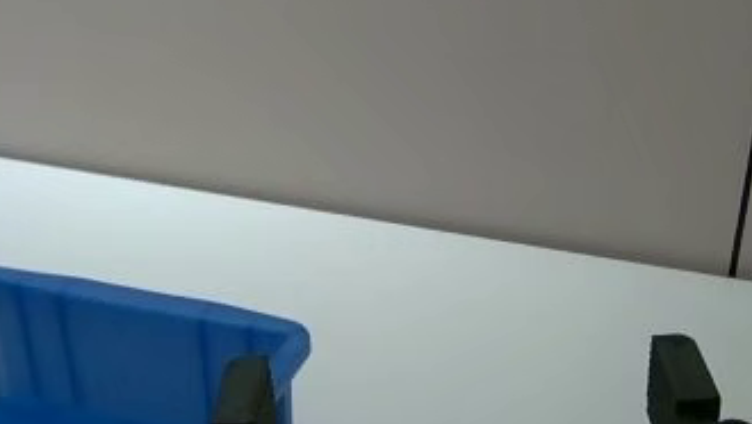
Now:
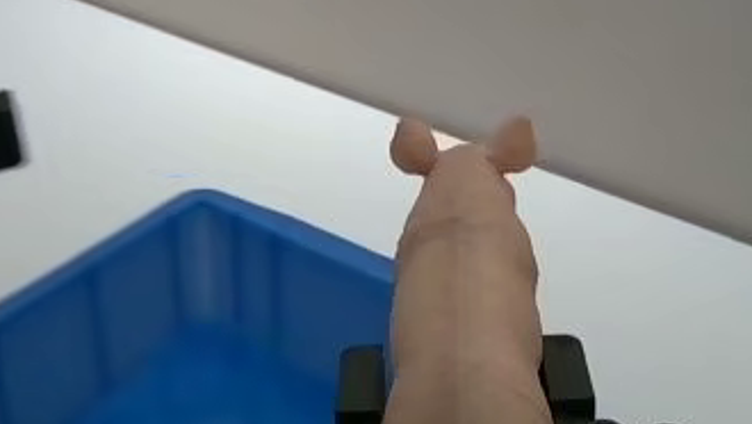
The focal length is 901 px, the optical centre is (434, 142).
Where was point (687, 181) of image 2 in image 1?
[444, 197]
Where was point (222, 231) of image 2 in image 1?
[6, 306]
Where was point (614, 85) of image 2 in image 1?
[366, 124]
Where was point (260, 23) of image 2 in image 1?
[29, 124]
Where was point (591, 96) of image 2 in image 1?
[348, 138]
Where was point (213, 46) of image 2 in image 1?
out of view
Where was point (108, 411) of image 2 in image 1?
out of view
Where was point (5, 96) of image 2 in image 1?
out of view
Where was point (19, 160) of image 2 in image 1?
out of view
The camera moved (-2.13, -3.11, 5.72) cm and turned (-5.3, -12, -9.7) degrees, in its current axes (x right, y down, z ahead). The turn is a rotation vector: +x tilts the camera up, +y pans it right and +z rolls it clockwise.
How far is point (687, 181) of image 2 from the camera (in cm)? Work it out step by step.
Same point in image 1: (444, 197)
Lens distortion: small
With the camera's turn undone = (444, 197) rotated by (5.3, 12, 9.7) degrees = (632, 131)
Parallax in x = 632 - 687 = -55 px
Pixels from centre = 632 - 434 = 198 px
Depth = (focal length × move right - pixels from centre × move ahead) / parallax = (901 × (-2.13) - 198 × 5.72) / (-55) = (-1919.13 - 1132.56) / (-55) = -3051.69 / (-55) = 55.5 cm
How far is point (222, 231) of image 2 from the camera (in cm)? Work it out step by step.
Same point in image 1: (6, 306)
Lens distortion: small
With the camera's turn undone = (6, 306) rotated by (5.3, 12, 9.7) degrees = (209, 159)
Parallax in y = 159 - 231 = -72 px
Pixels from centre = 159 - 142 = 17 px
Depth = (focal length × move down - pixels from centre × move ahead) / parallax = (901 × (-3.11) - 17 × 5.72) / (-72) = (-2802.11 - 97.24) / (-72) = -2899.35 / (-72) = 40.3 cm
